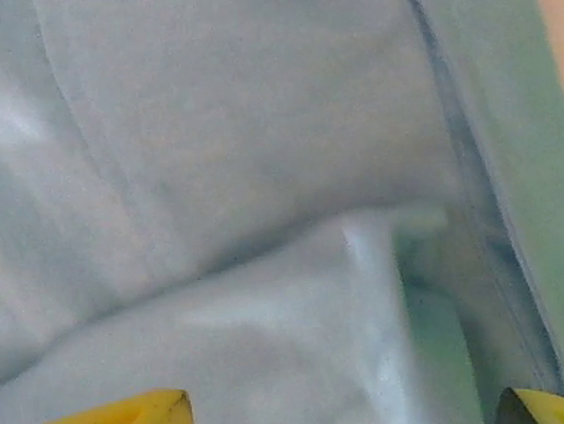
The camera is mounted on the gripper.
The surface at [475, 343] has a depth from the camera of 17 cm.
The surface at [313, 297] has a depth from the camera of 17 cm.
The surface at [194, 43] has a depth from the camera of 19 cm.
The surface at [127, 279] has a depth from the camera of 21 cm.
